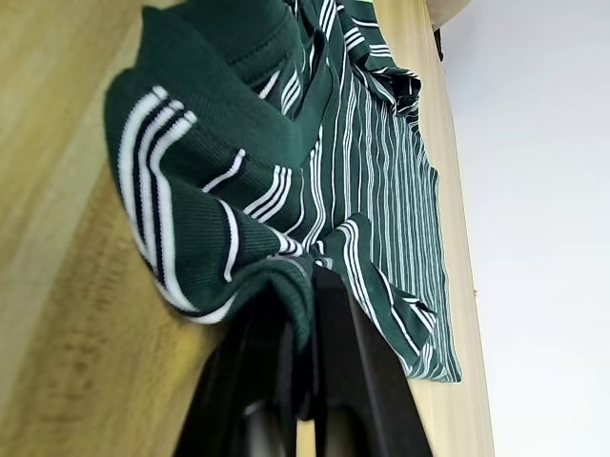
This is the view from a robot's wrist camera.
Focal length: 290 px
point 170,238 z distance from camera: 69 mm
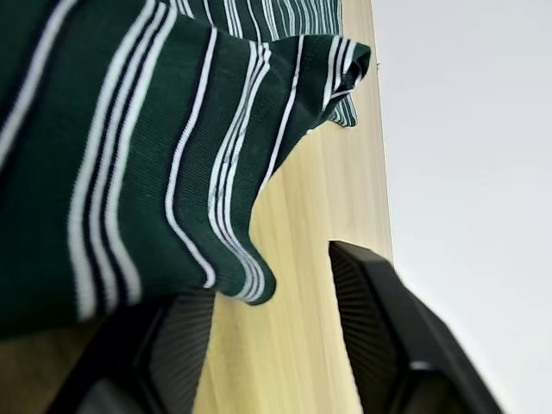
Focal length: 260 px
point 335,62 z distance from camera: 171 mm
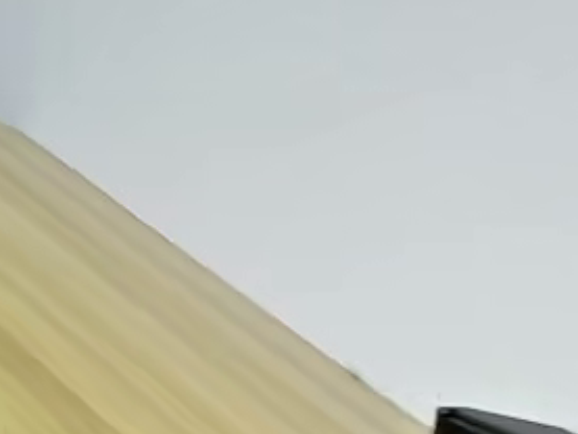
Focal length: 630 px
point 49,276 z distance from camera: 472 mm
